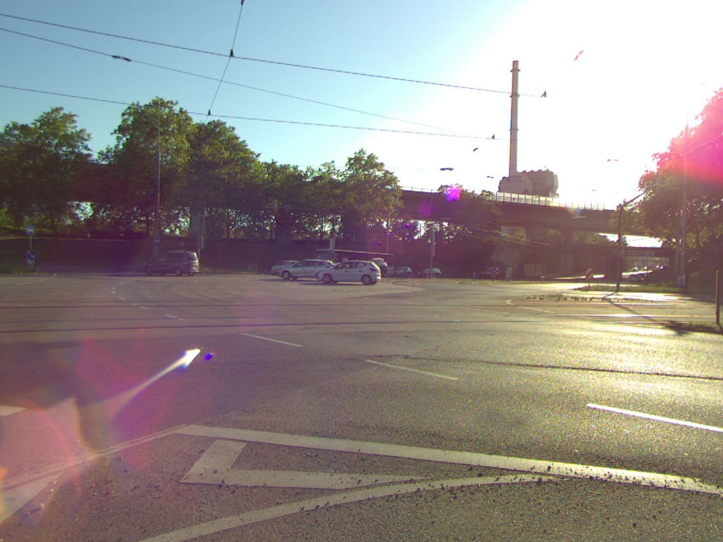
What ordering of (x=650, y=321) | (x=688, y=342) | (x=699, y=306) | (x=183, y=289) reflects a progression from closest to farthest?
(x=688, y=342)
(x=650, y=321)
(x=699, y=306)
(x=183, y=289)

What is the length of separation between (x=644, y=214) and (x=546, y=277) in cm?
2214

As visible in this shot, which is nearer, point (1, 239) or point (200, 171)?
point (200, 171)

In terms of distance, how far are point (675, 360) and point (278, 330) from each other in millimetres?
6335

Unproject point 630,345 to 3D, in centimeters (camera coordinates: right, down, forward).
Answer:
(449, 119, 907)

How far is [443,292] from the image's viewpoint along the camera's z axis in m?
20.9

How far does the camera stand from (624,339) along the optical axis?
967cm

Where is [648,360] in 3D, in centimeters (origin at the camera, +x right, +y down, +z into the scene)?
(414, 124, 784)

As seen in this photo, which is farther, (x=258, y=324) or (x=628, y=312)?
(x=628, y=312)

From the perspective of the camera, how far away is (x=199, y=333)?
8.96m

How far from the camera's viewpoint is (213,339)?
8.45m

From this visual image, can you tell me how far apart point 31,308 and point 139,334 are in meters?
5.05

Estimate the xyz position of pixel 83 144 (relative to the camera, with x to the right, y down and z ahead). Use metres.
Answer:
(-33.78, -14.83, 63.32)

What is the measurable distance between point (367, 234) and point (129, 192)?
1322 inches

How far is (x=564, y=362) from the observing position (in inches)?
297

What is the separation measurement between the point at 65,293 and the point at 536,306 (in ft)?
46.8

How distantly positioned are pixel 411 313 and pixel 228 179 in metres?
48.5

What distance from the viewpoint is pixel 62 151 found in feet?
195

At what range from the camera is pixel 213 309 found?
42.3ft

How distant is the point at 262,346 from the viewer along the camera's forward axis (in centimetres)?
816

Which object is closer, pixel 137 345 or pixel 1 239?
pixel 137 345

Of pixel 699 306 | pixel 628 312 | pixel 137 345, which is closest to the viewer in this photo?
pixel 137 345

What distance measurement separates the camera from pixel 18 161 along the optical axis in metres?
57.8
